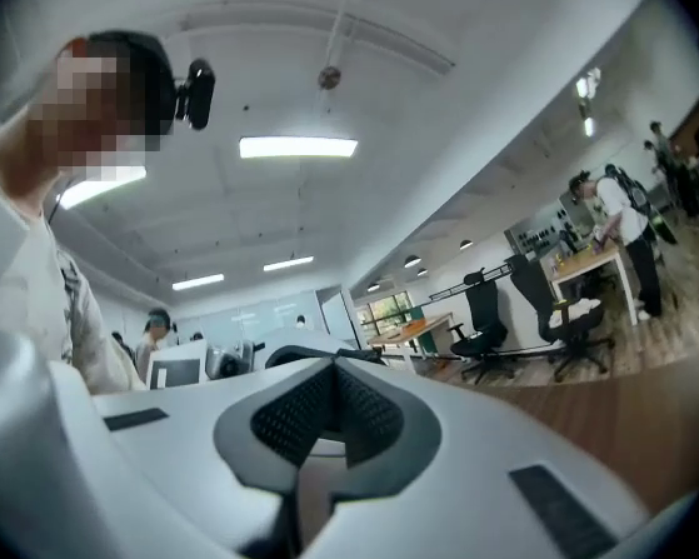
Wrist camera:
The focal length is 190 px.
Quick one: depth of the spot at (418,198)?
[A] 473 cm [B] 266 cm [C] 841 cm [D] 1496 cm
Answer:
B
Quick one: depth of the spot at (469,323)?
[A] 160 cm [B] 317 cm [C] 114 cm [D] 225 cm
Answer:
D
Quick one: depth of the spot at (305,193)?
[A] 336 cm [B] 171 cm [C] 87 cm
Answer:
A
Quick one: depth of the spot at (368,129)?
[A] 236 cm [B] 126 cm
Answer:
A
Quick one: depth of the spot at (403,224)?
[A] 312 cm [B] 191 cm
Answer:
A
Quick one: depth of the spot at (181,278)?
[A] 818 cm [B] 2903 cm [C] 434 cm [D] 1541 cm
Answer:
C
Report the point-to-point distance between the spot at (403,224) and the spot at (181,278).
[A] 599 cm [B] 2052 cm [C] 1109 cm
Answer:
A
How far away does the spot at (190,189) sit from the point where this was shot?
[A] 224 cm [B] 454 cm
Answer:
A
